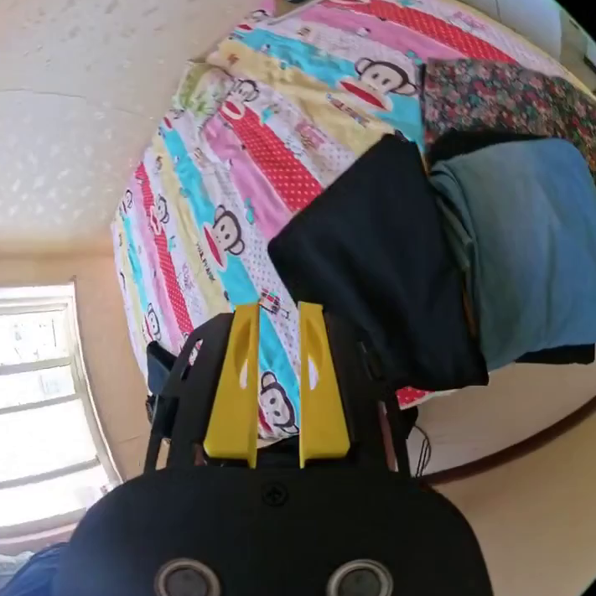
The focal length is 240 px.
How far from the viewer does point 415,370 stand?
325 mm

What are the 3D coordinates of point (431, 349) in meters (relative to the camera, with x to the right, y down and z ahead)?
(0.191, 0.069, 0.302)

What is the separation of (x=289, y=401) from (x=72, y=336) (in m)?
2.169

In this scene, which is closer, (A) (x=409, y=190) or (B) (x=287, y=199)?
(A) (x=409, y=190)

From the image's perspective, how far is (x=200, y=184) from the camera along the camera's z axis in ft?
2.966

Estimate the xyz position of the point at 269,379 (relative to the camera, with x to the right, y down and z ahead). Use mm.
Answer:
(-89, 262, 726)

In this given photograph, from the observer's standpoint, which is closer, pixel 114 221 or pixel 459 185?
pixel 459 185

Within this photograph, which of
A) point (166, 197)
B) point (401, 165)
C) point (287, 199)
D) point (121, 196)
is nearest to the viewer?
point (401, 165)

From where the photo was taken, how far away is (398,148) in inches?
10.78

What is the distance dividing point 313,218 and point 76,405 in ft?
7.497

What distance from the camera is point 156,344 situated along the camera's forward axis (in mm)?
1135

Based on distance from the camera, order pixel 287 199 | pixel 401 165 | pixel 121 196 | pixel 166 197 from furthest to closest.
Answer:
1. pixel 121 196
2. pixel 166 197
3. pixel 287 199
4. pixel 401 165

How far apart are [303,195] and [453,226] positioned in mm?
449

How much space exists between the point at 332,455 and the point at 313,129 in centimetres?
78.5

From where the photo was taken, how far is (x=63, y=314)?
1.519 m

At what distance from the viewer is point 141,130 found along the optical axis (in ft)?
3.644

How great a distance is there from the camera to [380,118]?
1.652ft

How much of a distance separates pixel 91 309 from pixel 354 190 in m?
2.283

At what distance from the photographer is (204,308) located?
35.33 inches

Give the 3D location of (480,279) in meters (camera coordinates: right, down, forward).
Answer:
(0.283, -0.032, 0.305)

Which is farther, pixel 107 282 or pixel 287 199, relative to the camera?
pixel 107 282

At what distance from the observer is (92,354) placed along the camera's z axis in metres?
1.423

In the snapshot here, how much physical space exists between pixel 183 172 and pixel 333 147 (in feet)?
2.588
